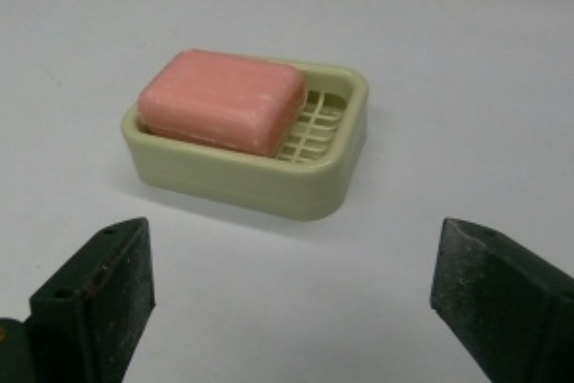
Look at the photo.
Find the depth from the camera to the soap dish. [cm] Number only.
19.5

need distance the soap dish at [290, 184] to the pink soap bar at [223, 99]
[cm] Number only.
5.4

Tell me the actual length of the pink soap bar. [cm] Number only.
7.9

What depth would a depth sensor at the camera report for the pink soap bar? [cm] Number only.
20.5

